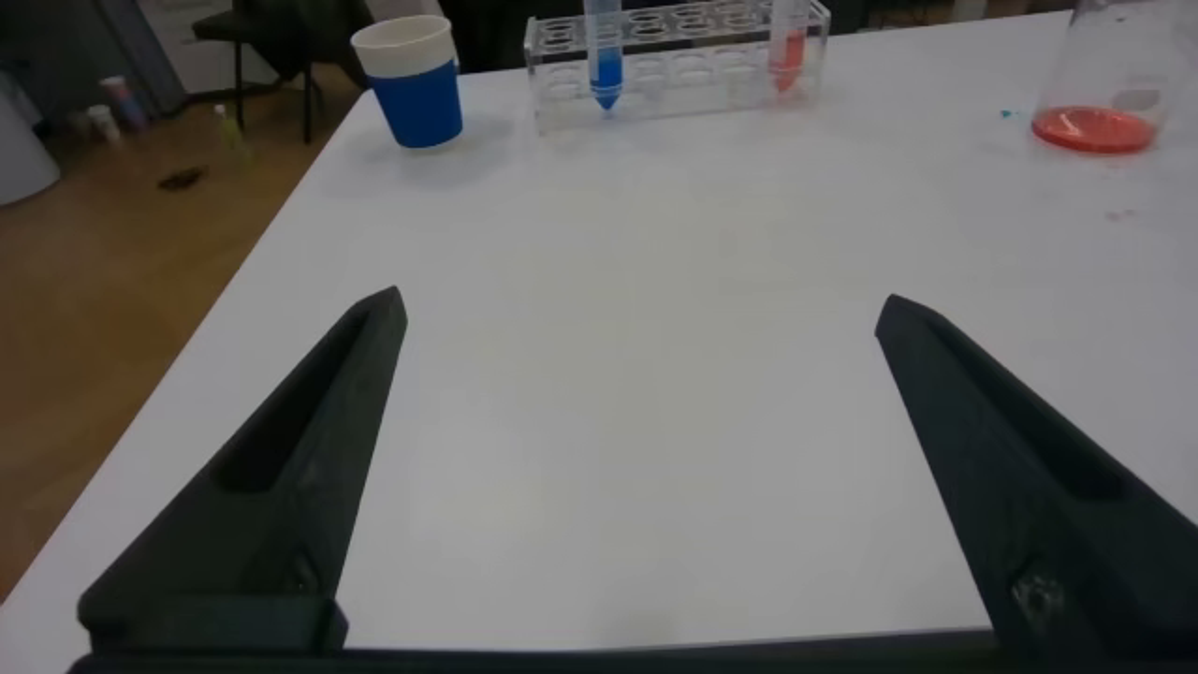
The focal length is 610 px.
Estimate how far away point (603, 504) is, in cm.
25.2
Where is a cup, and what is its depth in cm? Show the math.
Location: (418, 81)
Edge pixels: (374, 89), (455, 76)
Size in pixels = sqrt((455 - 374)^2 + (89 - 76)^2) = 82 px
Physical size ≈ 6.3 cm
Distance = focal length * physical size / size in pixels = 610 * 6.3 / 82 = 46.9 cm
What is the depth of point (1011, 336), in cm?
29.7
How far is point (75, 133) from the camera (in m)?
2.638
